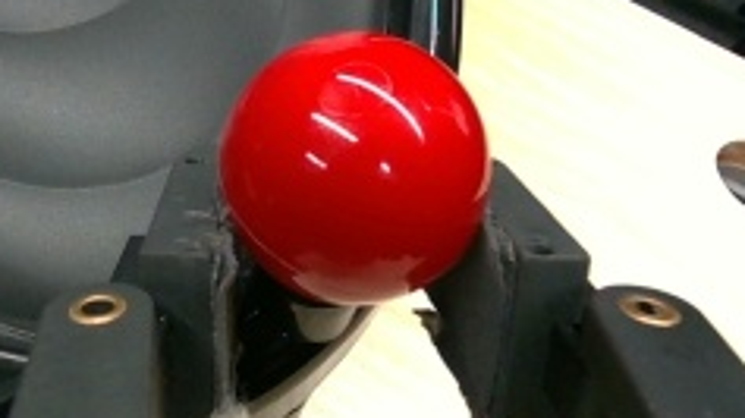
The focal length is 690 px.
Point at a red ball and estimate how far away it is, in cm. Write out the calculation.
Location: (353, 136)
Endpoints: (231, 209), (481, 125)
Apparent size = √((481 − 231)² + (209 − 125)²) = 264 px
Actual size ≈ 3.2 cm
Depth = focal length × actual size / apparent size = 690 × 3.2 / 264 = 8.4 cm
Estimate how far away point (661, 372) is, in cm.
6.1
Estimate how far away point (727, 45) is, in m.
1.471
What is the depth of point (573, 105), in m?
0.308
